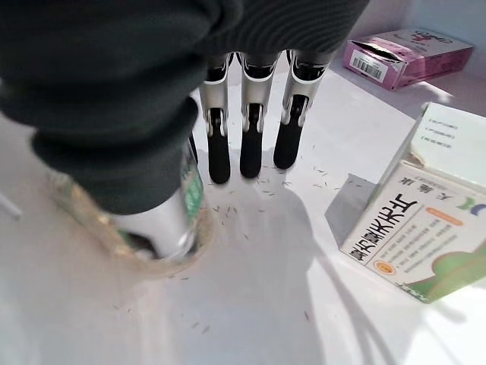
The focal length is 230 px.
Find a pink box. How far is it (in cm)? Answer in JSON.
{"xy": [397, 58], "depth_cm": 20.6}
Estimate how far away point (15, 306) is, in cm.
10.4
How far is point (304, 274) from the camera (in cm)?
10.6
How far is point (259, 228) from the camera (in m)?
0.122
